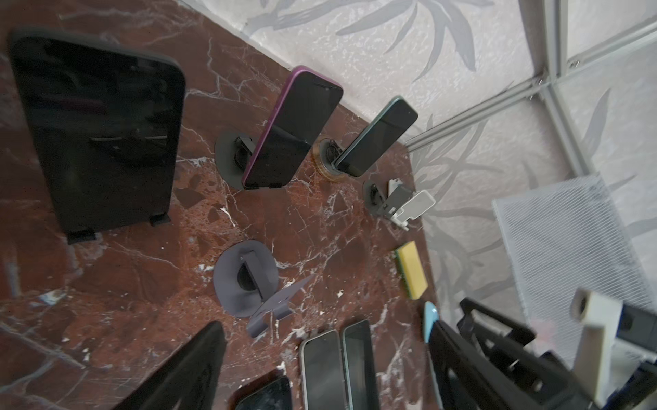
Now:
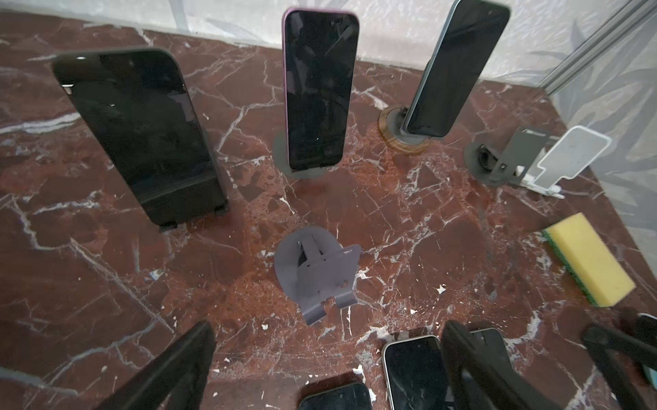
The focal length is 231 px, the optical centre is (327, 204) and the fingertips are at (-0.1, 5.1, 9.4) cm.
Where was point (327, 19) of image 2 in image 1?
[324, 84]
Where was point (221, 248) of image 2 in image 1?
[151, 261]
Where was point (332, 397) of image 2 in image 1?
[263, 394]
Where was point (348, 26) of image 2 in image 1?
[335, 94]
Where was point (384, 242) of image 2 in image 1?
[307, 257]
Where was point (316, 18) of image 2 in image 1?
[317, 81]
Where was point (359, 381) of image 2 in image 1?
[282, 375]
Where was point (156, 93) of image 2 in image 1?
[144, 98]
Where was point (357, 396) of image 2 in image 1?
[282, 388]
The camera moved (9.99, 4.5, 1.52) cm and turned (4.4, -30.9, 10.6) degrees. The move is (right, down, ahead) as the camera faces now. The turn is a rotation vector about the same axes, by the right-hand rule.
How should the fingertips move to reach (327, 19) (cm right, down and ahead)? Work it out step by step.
In image 1: (324, 84)
Lens distortion: small
Corrected for the turn = (324, 84) rotated by (-4.4, 30.9, -10.6) degrees = (433, 83)
Parallax in x = 433 - 327 = 106 px
Pixels from centre = 433 - 327 = 106 px
Depth = (focal length * move right - pixels from centre * move ahead) / parallax = (231 * 9.99 - 106 * 1.52) / 106 = (2307.69 - 161.12) / 106 = 2146.57 / 106 = 20.3 cm
Right of the camera: about 0.0 cm
Down from the camera: about -15.2 cm
Offset = (right, down, depth) - fingertips = (0.0, -15.2, 20.3) - (-0.1, 5.1, 9.4) = (0.1, -20.3, 10.9) cm
Between the fingers? no
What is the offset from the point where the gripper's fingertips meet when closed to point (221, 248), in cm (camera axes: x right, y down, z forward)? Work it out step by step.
In image 1: (151, 261)
Lens distortion: small
Corrected for the turn = (151, 261) rotated by (-4.4, 30.9, -10.6) degrees = (311, 283)
Parallax in x = 311 - 221 = 90 px
Pixels from centre = 311 - 327 = -16 px
Depth = (focal length * move right - pixels from centre * move ahead) / parallax = (231 * 9.99 - (-16) * 1.52) / 90 = (2307.69 - (-24.32)) / 90 = 2332.01 / 90 = 25.9 cm
Right of the camera: about -11.9 cm
Down from the camera: about 4.6 cm
Offset = (right, down, depth) - fingertips = (-11.9, 4.6, 25.9) - (-0.1, 5.1, 9.4) = (-11.8, -0.5, 16.5) cm
Between the fingers? no
